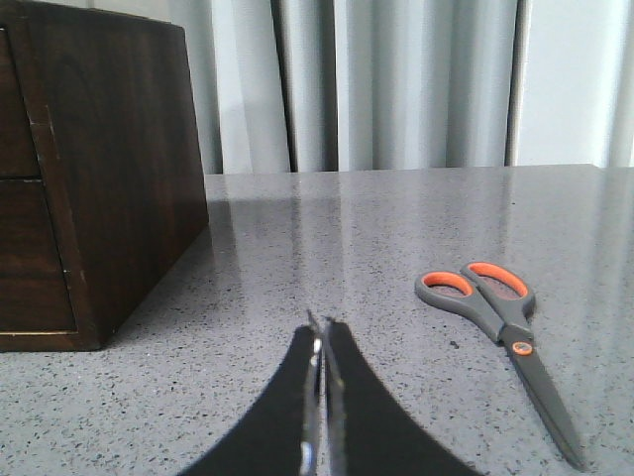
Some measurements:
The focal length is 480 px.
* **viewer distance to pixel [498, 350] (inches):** 11.6
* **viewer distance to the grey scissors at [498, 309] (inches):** 12.6
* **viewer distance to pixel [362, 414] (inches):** 3.0
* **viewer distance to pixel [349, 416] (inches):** 2.9
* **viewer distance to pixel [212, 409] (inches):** 10.1
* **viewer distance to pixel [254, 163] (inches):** 30.1
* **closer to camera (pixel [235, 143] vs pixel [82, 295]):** pixel [82, 295]
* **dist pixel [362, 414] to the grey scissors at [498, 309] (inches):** 10.7
